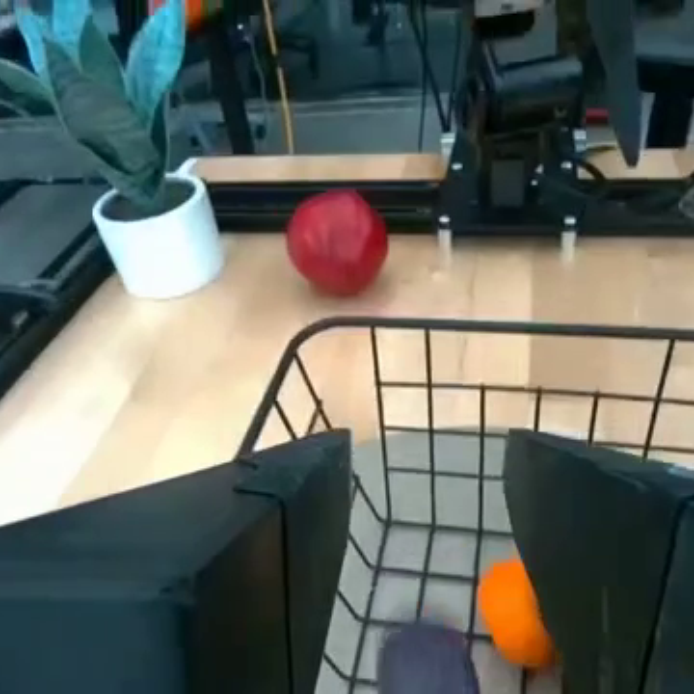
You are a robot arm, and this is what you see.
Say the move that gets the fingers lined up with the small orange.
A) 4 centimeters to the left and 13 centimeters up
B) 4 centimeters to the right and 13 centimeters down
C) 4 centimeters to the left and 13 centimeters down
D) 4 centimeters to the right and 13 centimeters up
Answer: B) 4 centimeters to the right and 13 centimeters down
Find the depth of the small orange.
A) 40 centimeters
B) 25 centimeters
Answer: B) 25 centimeters
